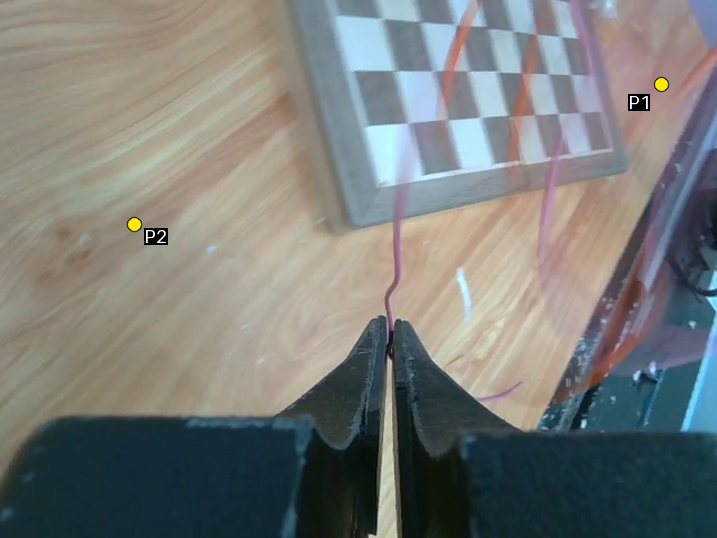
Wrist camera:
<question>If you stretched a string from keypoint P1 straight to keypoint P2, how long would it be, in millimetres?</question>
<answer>545 mm</answer>
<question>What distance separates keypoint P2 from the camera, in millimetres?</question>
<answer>218 mm</answer>
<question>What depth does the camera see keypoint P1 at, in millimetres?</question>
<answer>503 mm</answer>
